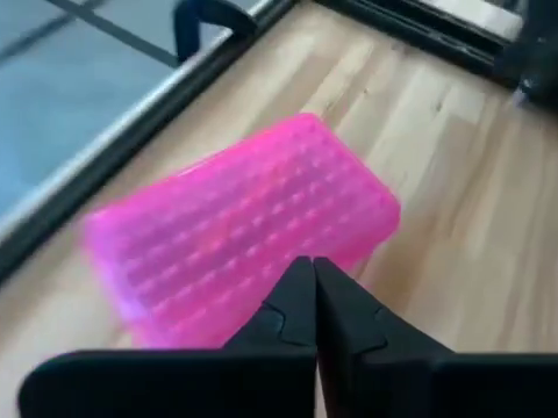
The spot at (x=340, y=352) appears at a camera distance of 7 centimetres.
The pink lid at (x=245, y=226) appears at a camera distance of 24 centimetres.
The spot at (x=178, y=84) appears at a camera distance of 38 centimetres.
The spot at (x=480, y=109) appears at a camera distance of 44 centimetres.
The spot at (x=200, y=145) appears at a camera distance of 36 centimetres.
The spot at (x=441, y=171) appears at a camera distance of 38 centimetres.
